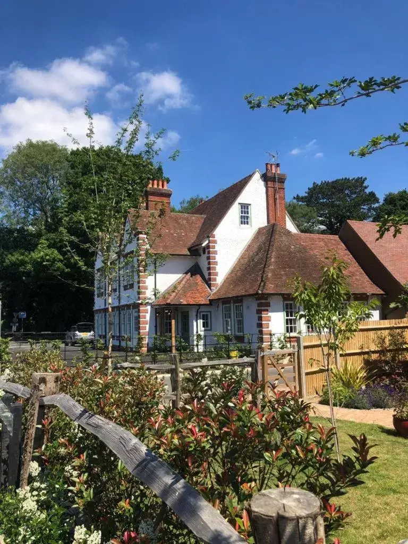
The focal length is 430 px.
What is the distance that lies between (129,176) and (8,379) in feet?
15.9

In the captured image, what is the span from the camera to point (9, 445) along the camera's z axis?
15.9ft

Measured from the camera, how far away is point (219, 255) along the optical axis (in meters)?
27.1

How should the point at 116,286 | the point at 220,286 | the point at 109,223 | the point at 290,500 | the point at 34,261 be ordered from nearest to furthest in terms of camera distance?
the point at 290,500, the point at 109,223, the point at 220,286, the point at 116,286, the point at 34,261

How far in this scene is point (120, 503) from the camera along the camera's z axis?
345cm

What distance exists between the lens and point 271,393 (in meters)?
11.7

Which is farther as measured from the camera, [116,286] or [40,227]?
[40,227]

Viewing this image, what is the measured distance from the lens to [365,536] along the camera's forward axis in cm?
494

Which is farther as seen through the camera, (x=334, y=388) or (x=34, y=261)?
(x=34, y=261)

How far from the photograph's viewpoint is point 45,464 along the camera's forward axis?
15.5 feet

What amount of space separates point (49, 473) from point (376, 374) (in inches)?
474

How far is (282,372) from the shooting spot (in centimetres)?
1160

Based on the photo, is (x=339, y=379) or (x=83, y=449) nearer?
(x=83, y=449)

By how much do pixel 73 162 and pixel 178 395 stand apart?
4301 centimetres

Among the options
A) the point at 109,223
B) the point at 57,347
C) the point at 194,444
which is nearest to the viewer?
the point at 194,444

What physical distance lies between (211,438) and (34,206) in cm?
5094

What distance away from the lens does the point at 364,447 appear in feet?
8.58

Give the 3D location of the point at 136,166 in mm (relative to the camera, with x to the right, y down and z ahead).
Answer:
(-1560, -2441, 9961)

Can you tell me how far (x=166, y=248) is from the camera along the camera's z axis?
91.2 ft

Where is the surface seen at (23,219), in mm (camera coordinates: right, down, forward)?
(-20562, -6008, 49156)

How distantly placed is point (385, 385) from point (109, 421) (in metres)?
11.9

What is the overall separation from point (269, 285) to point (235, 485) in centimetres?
1971

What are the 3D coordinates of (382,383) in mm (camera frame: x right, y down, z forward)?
(5503, 3453, 13352)
